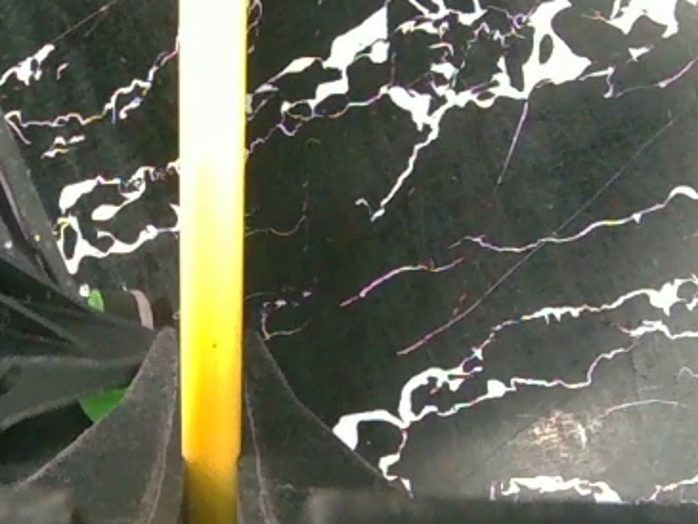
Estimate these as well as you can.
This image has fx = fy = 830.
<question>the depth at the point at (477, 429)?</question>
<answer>33.6 cm.</answer>
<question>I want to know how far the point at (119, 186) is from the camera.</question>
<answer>37.1 cm.</answer>
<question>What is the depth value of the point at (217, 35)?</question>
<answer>8.2 cm.</answer>
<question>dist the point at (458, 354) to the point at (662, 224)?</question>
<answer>8.7 cm.</answer>
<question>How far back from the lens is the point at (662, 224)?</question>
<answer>29.5 cm.</answer>
